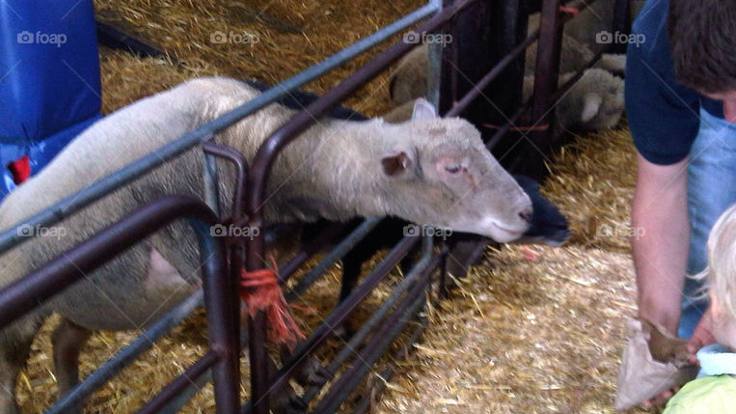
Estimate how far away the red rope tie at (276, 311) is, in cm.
222.7
